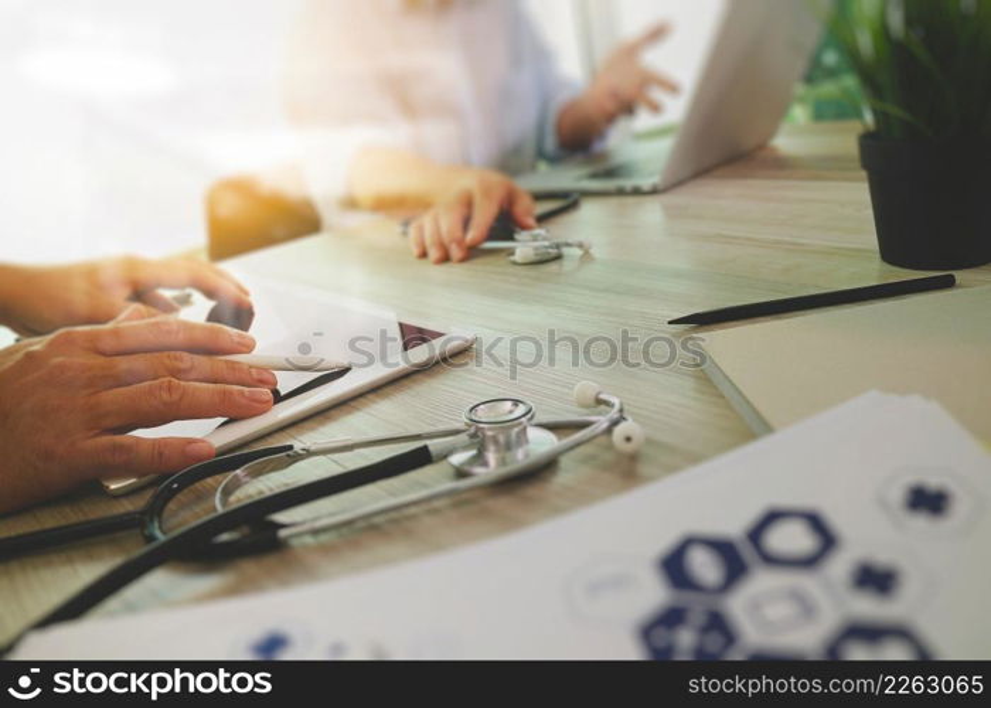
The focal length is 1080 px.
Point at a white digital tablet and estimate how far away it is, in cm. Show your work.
Pixel: (313, 340)
Opposite edges: (104, 482), (466, 332)
Size in pixels = sqrt((466 - 104)^2 + (482 - 332)^2) = 392 px
Physical size: about 20.9 cm
Depth = focal length * physical size / size in pixels = 1080 * 20.9 / 392 = 57.6 cm
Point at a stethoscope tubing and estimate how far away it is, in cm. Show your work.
Pixel: (218, 528)
Opposite edges: (31, 627), (425, 446)
Size in pixels = sqrt((425 - 31)^2 + (627 - 446)^2) = 434 px
Physical size: about 16.1 cm
Depth = focal length * physical size / size in pixels = 1080 * 16.1 / 434 = 40.1 cm
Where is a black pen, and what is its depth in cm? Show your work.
Pixel: (818, 299)
Opposite edges: (668, 322), (954, 279)
Size in pixels = sqrt((954 - 668)^2 + (322 - 279)^2) = 289 px
Physical size: about 14.2 cm
Depth = focal length * physical size / size in pixels = 1080 * 14.2 / 289 = 53.1 cm
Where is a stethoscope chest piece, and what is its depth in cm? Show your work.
Pixel: (500, 436)
Opposite edges: (448, 460), (533, 419)
Size in pixels = sqrt((533 - 448)^2 + (460 - 419)^2) = 94 px
Physical size: about 3.8 cm
Depth = focal length * physical size / size in pixels = 1080 * 3.8 / 94 = 43.7 cm
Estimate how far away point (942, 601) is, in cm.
33.6
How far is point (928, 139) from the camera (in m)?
0.543
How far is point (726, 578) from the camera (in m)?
0.348
